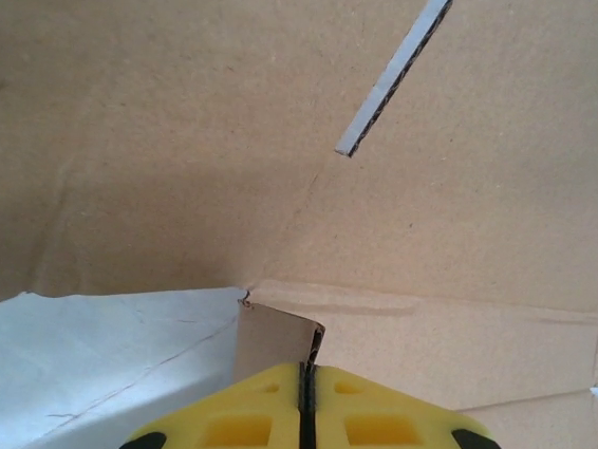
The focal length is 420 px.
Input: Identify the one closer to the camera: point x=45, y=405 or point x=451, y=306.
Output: point x=45, y=405
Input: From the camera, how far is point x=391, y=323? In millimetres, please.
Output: 169 millimetres
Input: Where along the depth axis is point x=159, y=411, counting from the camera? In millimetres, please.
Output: 142 millimetres
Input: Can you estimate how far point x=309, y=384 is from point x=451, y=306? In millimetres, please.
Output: 129 millimetres
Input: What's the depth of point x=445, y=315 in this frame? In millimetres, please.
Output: 182 millimetres
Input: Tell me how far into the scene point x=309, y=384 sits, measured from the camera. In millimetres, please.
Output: 74 millimetres
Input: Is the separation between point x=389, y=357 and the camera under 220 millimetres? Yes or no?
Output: yes
